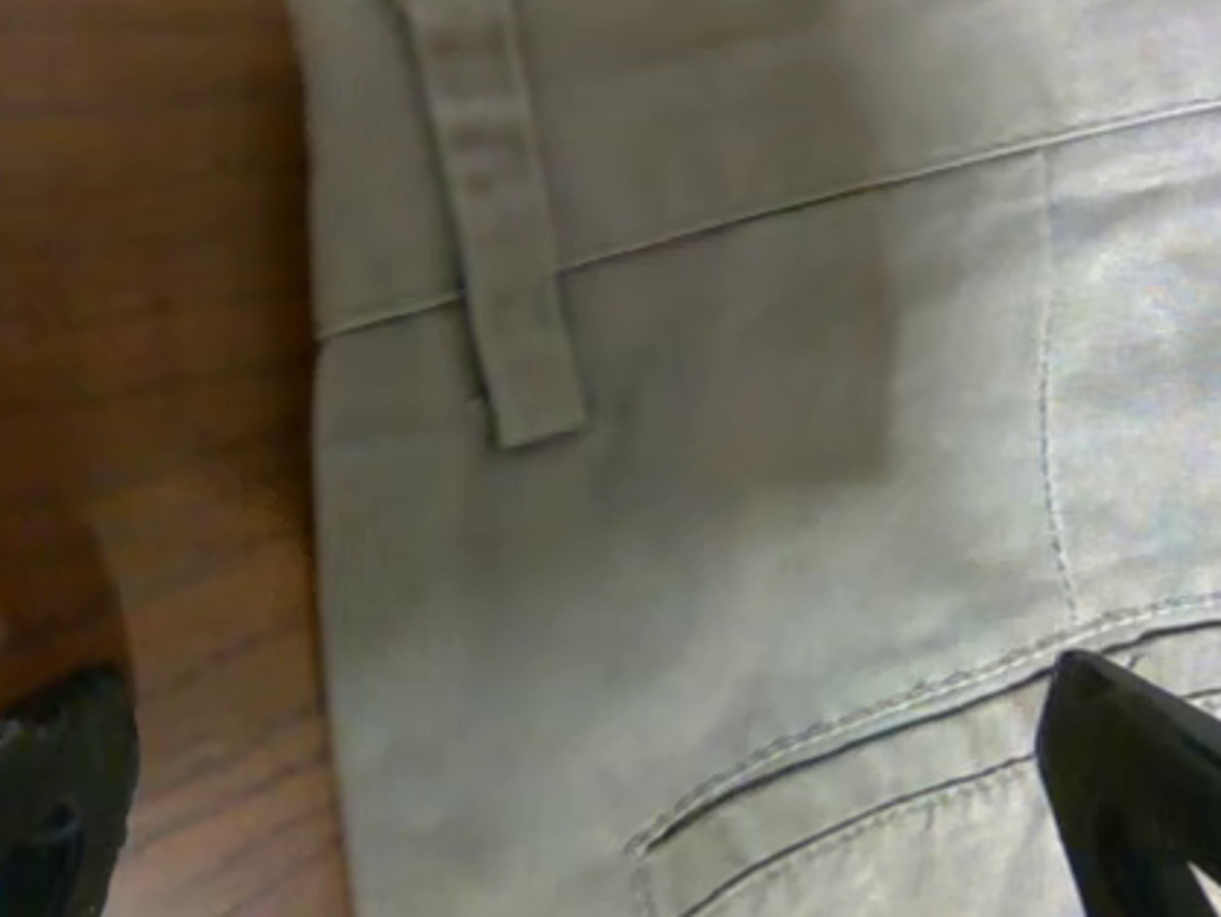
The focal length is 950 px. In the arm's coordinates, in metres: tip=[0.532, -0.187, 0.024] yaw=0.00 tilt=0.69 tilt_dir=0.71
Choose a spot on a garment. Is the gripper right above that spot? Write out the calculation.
Garment: at (921, 202)
Where the gripper would land: (465, 667)
Error right in the picture: about 0.065 m
Error up in the picture: about 0.062 m
Picture right, in the arm's axes = (cos(yaw), sin(yaw)) = (cos(0.00), sin(0.00)) = (1.000, 0.000)
Picture up, in the arm's axes = (-sin(yaw), cos(yaw)) = (0.000, 1.000)
Move = error right * picture right + error up * picture up = 0.065 * (1.000, 0.000) + 0.062 * (0.000, 1.000) = (0.065, 0.062) m
New position = tip + move = (0.532, -0.187) + (0.065, 0.062) = (0.597, -0.125) m
Distance to move = sqrt(0.065^2 + 0.062^2) = 0.090 m
Lined up (within 0.02 m)? 0.090 >= 0.02, so no
